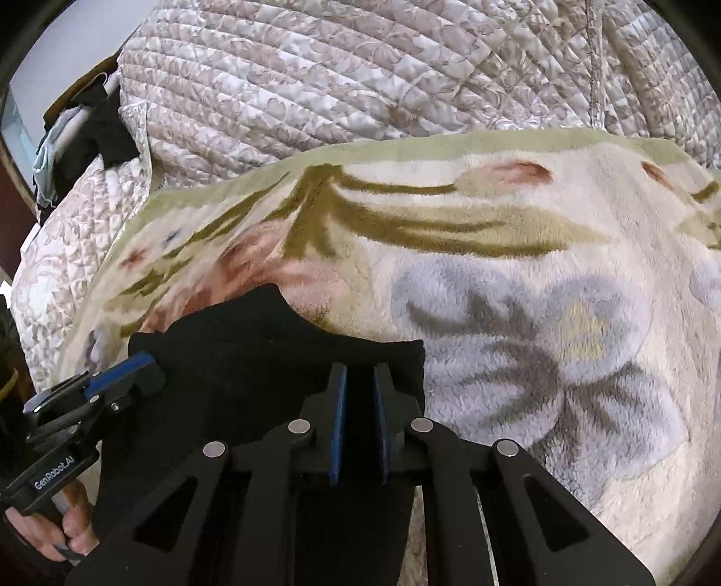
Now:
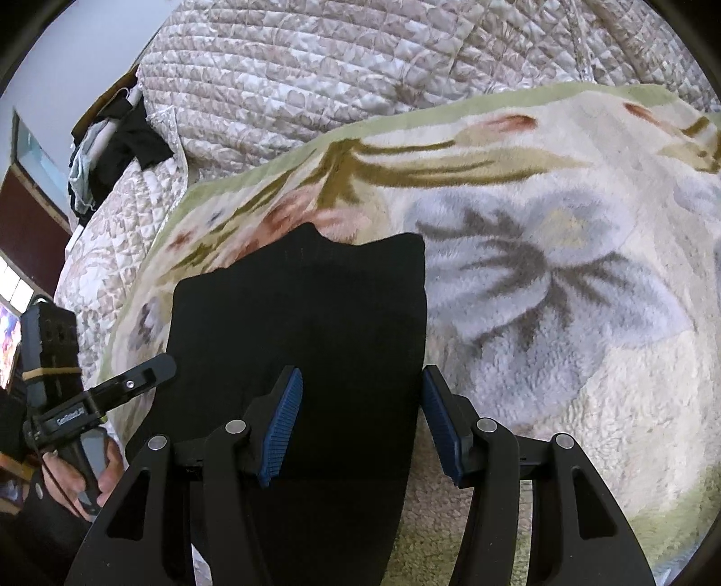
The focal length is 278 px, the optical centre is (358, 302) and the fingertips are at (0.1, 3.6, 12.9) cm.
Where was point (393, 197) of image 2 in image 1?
[378, 257]
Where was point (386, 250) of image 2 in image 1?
[375, 357]
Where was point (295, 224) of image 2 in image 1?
[255, 276]
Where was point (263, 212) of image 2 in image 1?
[221, 245]
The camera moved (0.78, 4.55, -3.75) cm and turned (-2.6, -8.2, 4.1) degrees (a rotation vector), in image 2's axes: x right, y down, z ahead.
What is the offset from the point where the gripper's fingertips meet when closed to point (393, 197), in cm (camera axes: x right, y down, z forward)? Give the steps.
In image 1: (378, 257)
Lens distortion: too large to triangulate
Depth by eye ≈ 21.1 cm
Right of the camera ≈ 2.8 cm
Down from the camera ≈ -8.4 cm
From the fingertips = (right, down, depth) − fingertips = (2.8, -8.4, 21.1) − (0.1, 3.6, 12.9) = (2.7, -12.0, 8.2) cm
Between the fingers? no
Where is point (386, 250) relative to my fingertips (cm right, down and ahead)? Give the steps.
In image 1: (375, 357)
Lens distortion: small
Without the rotation = (375, 357) rotated by (2.6, 8.2, -4.1) degrees = (419, 342)
Disparity in y = 342 − 250 = 92 px
Pixels from centre = 342 − 302 = 40 px
Depth = (focal length × move down − pixels from centre × move ahead) ÷ disparity = (278 × 4.55 − 40 × (-3.75)) ÷ 92 = (1264.9 − (-150)) ÷ 92 = 1414.9 ÷ 92 = 15.4 cm
Right of the camera = (x − centre x) × depth ÷ focal length = (386 − 358) × 15.4 ÷ 278 = 1.6 cm
Down from the camera = (y − centre y) × depth ÷ focal length = (250 − 302) × 15.4 ÷ 278 = -2.9 cm
From the fingertips = (right, down, depth) − fingertips = (1.6, -2.9, 15.4) − (0.1, 3.6, 12.9) = (1.5, -6.5, 2.5) cm
Between the fingers? no
